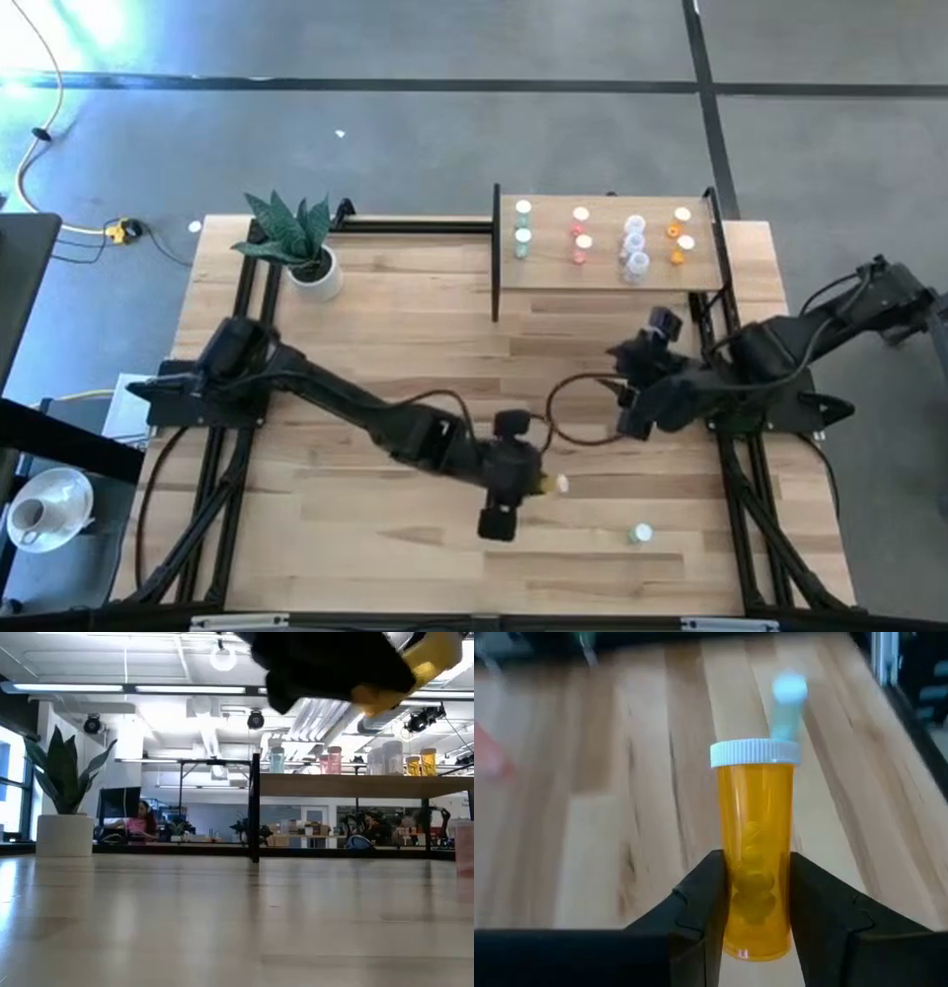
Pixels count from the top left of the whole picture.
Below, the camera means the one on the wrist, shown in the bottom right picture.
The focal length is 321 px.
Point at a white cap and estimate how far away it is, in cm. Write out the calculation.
Pixel: (753, 752)
Opposite edges: (710, 754), (800, 750)
Size in the image = sqrt((800 - 710)^2 + (754 - 750)^2) = 90 px
Real size ≈ 2.6 cm
Depth = focal length * real size / size in the image = 321 * 2.6 / 90 = 9.3 cm
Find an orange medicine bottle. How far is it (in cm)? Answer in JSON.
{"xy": [753, 845], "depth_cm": 8.9}
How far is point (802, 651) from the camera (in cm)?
36.9
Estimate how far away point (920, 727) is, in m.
0.306
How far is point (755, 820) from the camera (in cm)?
8.9
